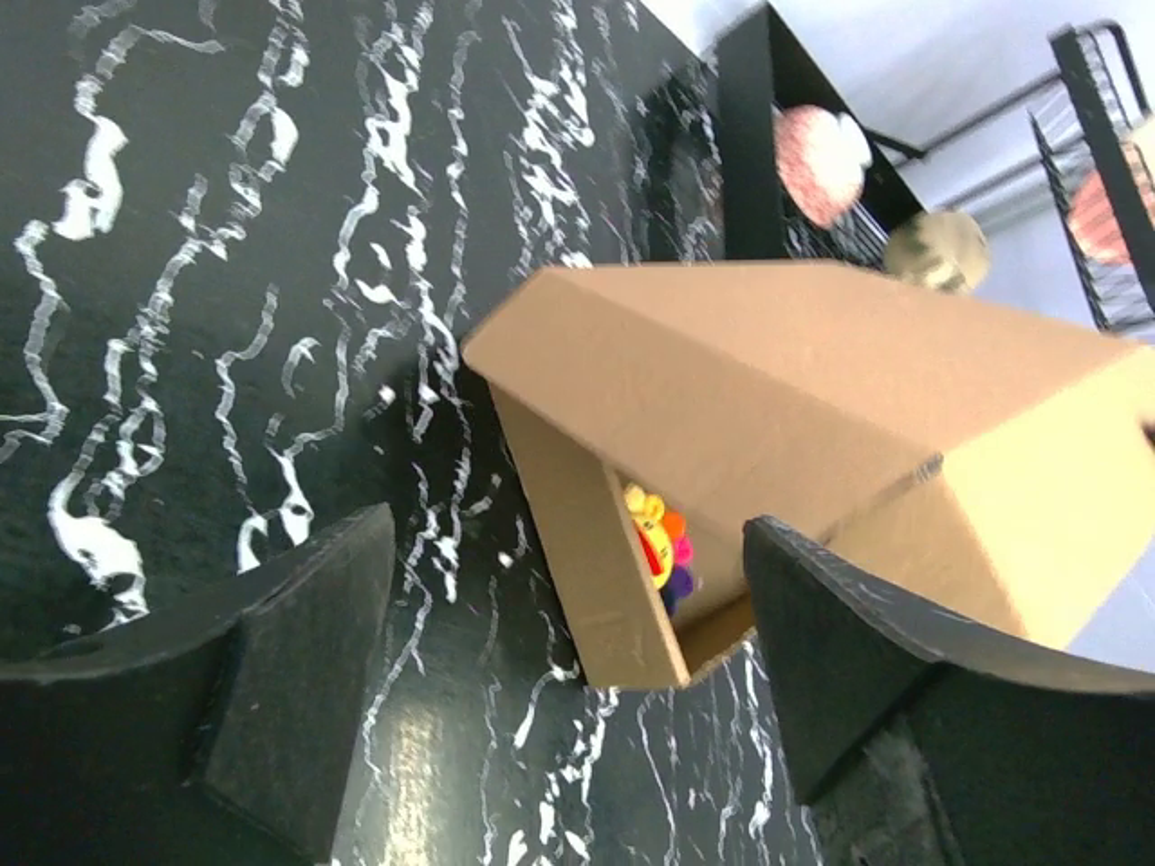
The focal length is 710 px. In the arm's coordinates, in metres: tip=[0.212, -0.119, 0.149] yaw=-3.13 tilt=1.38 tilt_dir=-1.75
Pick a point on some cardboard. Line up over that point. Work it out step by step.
Cardboard: pixel (951, 441)
Spot straight below the gripper: (287, 619)
Gap right in the image ≈ 0.112 m
Gap up in the image ≈ 0.043 m
Image right, in the arm's axes = (cos(yaw), sin(yaw)) = (cos(-3.13), sin(-3.13)) = (-1.000, -0.012)
Image up, in the arm's axes = (-sin(yaw), cos(yaw)) = (0.012, -1.000)
Move = gap right · image right + gap up · image up = 0.112 · (-1.000, -0.012) + 0.043 · (0.012, -1.000) = (-0.111, -0.044) m
Target = tip + move = (0.212, -0.119) + (-0.111, -0.044) = (0.101, -0.163) m
Length of the move = √((-0.111)² + (-0.044)²) = 0.119 m
Lined up to begin with (within 0.02 m)? 0.119 ≥ 0.02, so no
